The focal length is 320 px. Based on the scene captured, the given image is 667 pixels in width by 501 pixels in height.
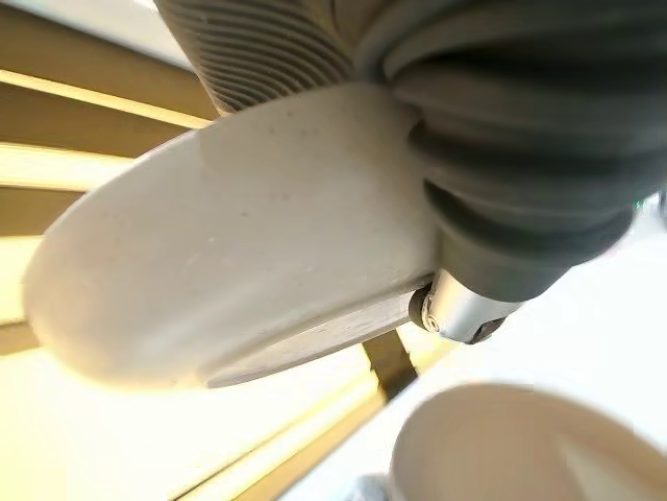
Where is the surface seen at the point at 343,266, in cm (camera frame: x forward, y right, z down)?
(8.1, 0.1, 0.0)

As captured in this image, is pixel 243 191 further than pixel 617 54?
Yes

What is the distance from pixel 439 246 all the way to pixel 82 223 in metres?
0.086

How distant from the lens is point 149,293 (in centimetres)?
7.6

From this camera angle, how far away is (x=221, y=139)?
7.2 cm

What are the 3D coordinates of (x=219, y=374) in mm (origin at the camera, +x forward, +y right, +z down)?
(108, -40, 35)

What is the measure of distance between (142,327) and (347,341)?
0.164 metres

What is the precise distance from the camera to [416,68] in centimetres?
6.0

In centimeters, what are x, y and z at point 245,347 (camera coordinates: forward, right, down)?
(9.2, -2.7, 2.2)

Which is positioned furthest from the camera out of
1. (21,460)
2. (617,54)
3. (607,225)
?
(21,460)

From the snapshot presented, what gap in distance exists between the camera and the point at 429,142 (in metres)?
0.066

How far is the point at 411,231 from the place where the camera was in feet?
0.263

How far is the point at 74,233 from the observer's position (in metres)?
0.077

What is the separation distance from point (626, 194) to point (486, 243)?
0.024 metres

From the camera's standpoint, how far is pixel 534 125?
49 millimetres

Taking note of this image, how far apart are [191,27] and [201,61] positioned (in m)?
0.011

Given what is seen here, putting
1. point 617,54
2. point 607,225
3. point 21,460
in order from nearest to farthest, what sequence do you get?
point 617,54
point 607,225
point 21,460

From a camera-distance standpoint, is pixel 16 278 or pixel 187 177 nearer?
pixel 187 177

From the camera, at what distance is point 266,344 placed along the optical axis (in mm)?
93

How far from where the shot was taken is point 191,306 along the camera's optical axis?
7.8 cm

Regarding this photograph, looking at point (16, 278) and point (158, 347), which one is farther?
point (16, 278)

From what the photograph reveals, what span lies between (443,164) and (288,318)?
0.173 feet

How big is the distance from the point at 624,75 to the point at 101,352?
119 millimetres
